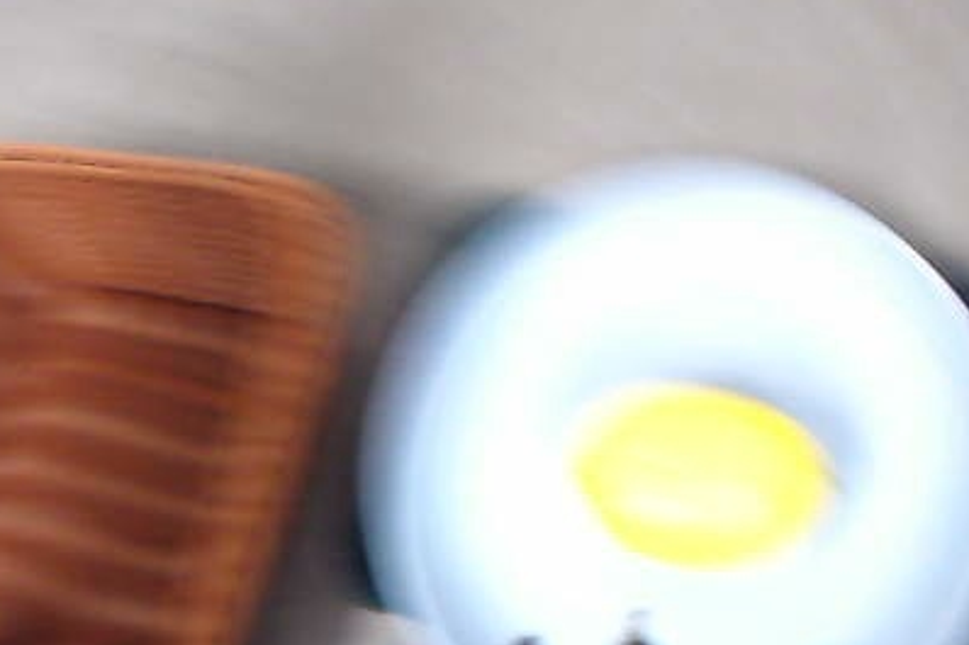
[request] Tell which is farther away: the lemon or the plate.
(A) the plate (B) the lemon
[reply] (A)
[request] Edge to edge, how wide is the lemon?
(A) 0.03 m (B) 0.24 m (C) 0.11 m (D) 0.05 m
[reply] (D)
[request] Longest visible extent of the lemon?
(A) 0.32 m (B) 0.16 m (C) 0.08 m
[reply] (C)
[request] how far is the plate at pixel x=493, y=356 from the lemon at pixel x=702, y=473 in real life
(A) 0.05 m (B) 0.21 m (C) 0.10 m (D) 0.03 m
[reply] (C)
